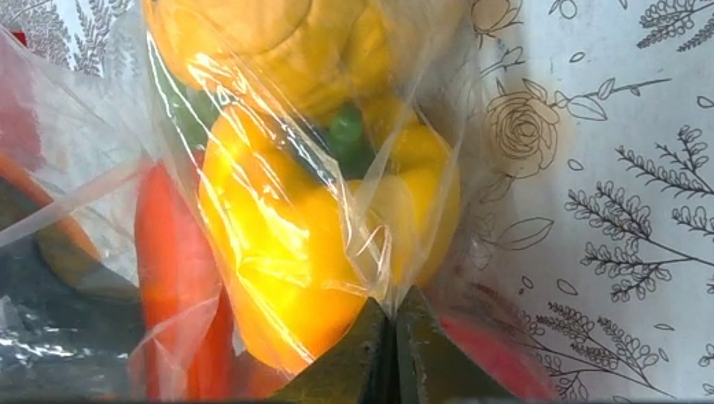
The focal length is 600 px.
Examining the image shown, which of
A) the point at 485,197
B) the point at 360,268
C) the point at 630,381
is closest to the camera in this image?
the point at 360,268

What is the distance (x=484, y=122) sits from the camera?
186mm

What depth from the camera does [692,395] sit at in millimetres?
151

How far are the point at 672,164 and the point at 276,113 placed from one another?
3.97 inches

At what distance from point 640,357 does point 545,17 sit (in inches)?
3.94

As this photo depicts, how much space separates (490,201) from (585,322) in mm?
47

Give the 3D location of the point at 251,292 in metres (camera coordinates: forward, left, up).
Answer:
(0.149, 0.026, -0.022)

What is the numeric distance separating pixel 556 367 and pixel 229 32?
0.135m

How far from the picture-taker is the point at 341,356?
0.097 m

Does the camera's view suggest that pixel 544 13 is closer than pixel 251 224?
No

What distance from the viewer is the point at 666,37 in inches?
5.69

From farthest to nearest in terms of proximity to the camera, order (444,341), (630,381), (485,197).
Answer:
(485,197) → (630,381) → (444,341)

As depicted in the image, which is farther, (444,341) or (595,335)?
(595,335)

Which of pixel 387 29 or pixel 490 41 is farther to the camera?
pixel 490 41

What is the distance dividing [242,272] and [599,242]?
9.9 centimetres

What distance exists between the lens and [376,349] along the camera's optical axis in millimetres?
101

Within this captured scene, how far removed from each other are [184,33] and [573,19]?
4.01 inches

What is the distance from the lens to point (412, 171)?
14.8 cm

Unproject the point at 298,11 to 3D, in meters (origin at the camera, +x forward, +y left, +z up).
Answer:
(0.139, 0.013, 0.043)

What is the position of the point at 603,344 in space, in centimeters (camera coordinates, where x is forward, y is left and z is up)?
(16.8, -7.2, -4.2)

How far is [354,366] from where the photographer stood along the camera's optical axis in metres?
0.093

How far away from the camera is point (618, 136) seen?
0.157 metres

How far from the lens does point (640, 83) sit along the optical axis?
0.151 m
